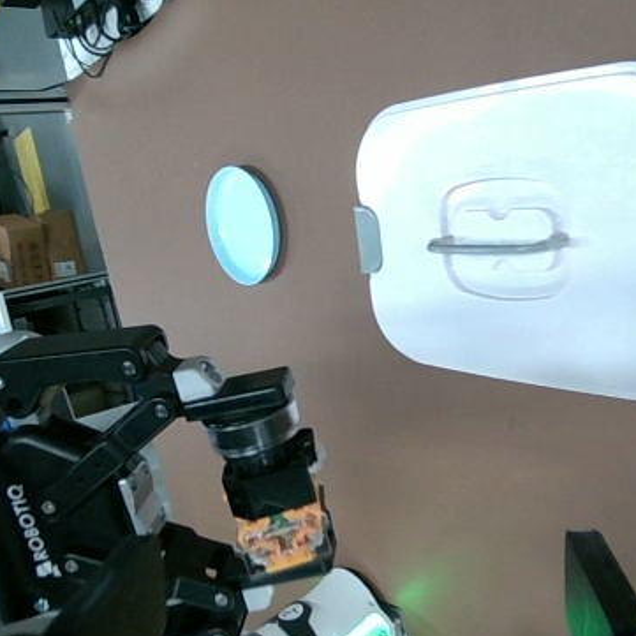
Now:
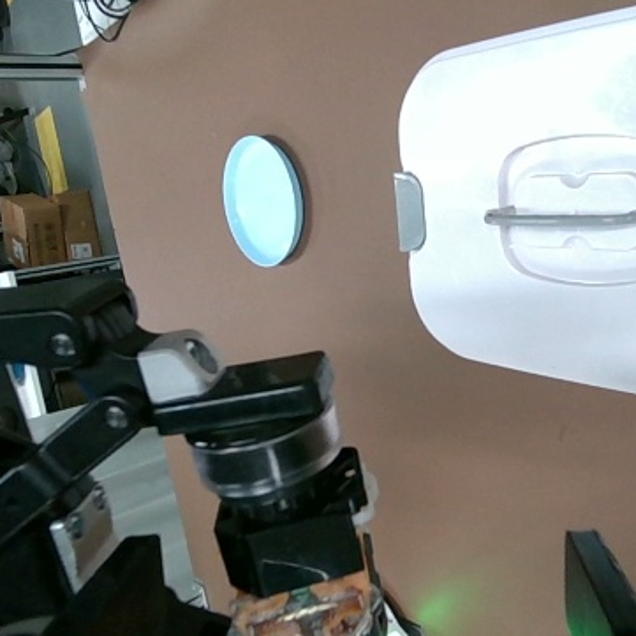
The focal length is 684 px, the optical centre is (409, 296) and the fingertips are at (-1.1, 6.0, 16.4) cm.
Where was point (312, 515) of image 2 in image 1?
[283, 468]
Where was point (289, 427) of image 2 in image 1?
[266, 413]
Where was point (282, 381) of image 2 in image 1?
[261, 385]
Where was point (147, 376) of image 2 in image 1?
[178, 385]
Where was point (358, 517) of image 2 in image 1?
[311, 468]
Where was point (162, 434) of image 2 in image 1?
[188, 420]
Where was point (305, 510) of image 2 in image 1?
[278, 465]
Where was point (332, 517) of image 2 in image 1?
[295, 469]
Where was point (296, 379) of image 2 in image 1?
[270, 384]
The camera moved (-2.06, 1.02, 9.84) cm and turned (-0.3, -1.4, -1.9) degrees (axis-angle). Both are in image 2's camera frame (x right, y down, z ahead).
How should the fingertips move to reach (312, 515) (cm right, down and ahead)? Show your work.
Match in image 1: (283, 468)
Lens distortion: small
With the camera's turn undone = (283, 468) rotated by (0.3, 1.4, 1.9) degrees = (295, 460)
Disparity in y = 460 - 515 = -55 px
Pixels from centre = 460 - 296 = 164 px
Depth = (focal length · move down - pixels from centre · move ahead) / disparity = (684 · 1.02 - 164 · 9.84) / (-55) = (697.68 - 1613.76) / (-55) = -916.08 / (-55) = 16.7 cm
Right of the camera = (x - centre x) · depth / focal length = (312 - 409) · 16.7 / 684 = -2.4 cm
Down from the camera = (y - centre y) · depth / focal length = (515 - 296) · 16.7 / 684 = 5.3 cm
Offset = (right, down, depth) - fingertips = (-2.4, 5.3, 16.7) - (-1.1, 6.0, 16.4) = (-1.3, -0.7, 0.3) cm
If I closed now, would that point be between the fingertips? yes
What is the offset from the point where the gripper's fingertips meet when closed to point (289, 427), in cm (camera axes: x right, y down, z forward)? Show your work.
Match in image 1: (266, 413)
Lens distortion: small
With the camera's turn undone = (266, 413) rotated by (0.3, 1.4, 1.9) degrees = (280, 404)
Disparity in y = 404 - 427 = -23 px
Pixels from centre = 404 - 296 = 108 px
Depth = (focal length · move down - pixels from centre · move ahead) / disparity = (684 · 1.02 - 108 · 9.84) / (-23) = (697.68 - 1062.72) / (-23) = -365.04 / (-23) = 15.9 cm
Right of the camera = (x - centre x) · depth / focal length = (289 - 409) · 15.9 / 684 = -2.8 cm
Down from the camera = (y - centre y) · depth / focal length = (427 - 296) · 15.9 / 684 = 3.0 cm
Offset = (right, down, depth) - fingertips = (-2.8, 3.0, 15.9) - (-1.1, 6.0, 16.4) = (-1.7, -3.0, -0.5) cm
If I closed now, would that point be between the fingertips? no
